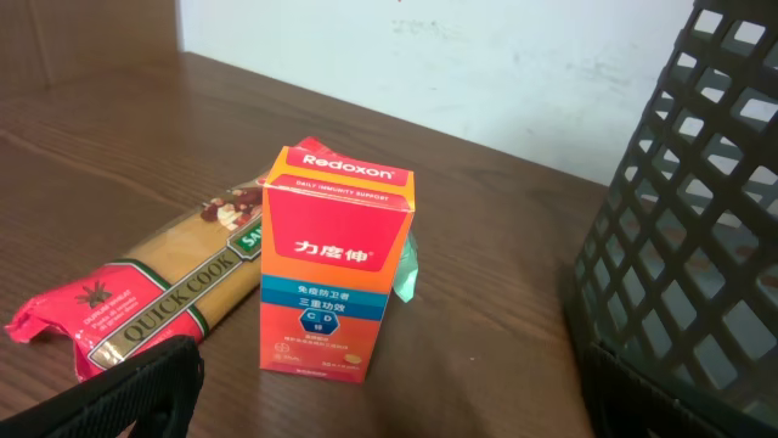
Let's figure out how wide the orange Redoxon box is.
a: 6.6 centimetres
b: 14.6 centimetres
a
